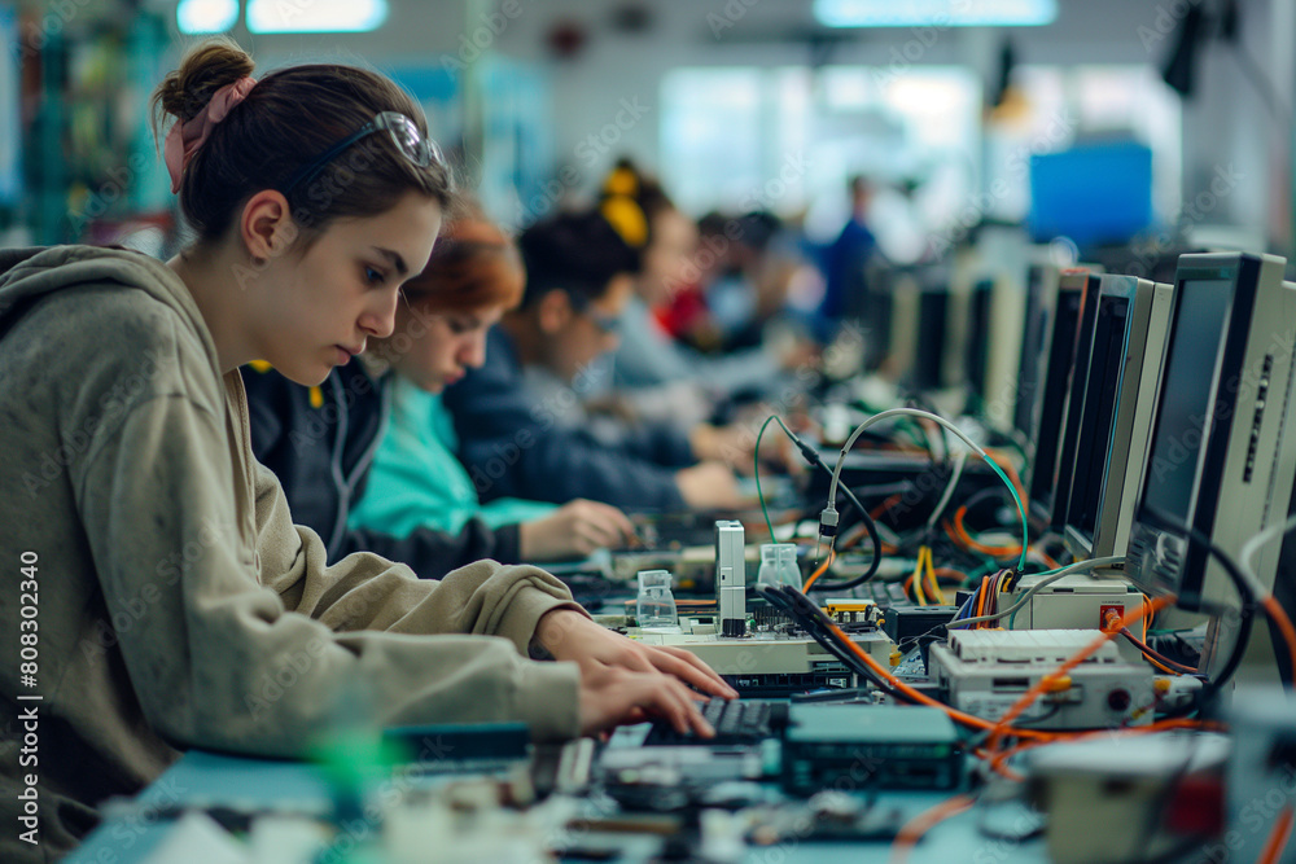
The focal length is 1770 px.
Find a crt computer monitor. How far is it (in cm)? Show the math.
Position in the image: (1115, 413)
Edges: (1089, 556), (1138, 279)
Size in pixels = sqrt((1138 - 1089)^2 + (556 - 279)^2) = 281 px
Physical size: about 31.2 cm
Depth = focal length * physical size / size in pixels = 1770 * 31.2 / 281 = 196.5 cm
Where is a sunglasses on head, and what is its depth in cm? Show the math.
Position in the image: (377, 125)
Edges: (283, 188), (429, 137)
Size in pixels = sqrt((429 - 283)^2 + (188 - 137)^2) = 155 px
Physical size: about 15.7 cm
Depth = focal length * physical size / size in pixels = 1770 * 15.7 / 155 = 179.3 cm
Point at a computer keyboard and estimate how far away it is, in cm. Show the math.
Position in the image: (729, 723)
Edges: (644, 738), (787, 713)
Size in pixels = sqrt((787 - 644)^2 + (738 - 713)^2) = 145 px
Physical size: about 13.5 cm
Depth = focal length * physical size / size in pixels = 1770 * 13.5 / 145 = 164.8 cm
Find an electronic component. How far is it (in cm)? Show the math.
Position in the image: (1033, 658)
Edges: (929, 661), (1152, 694)
Size in pixels = sqrt((1152 - 929)^2 + (694 - 661)^2) = 225 px
Physical size: about 21.2 cm
Depth = focal length * physical size / size in pixels = 1770 * 21.2 / 225 = 166.8 cm
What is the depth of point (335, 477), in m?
2.505
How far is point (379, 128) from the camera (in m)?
1.773
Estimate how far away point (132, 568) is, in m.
1.520
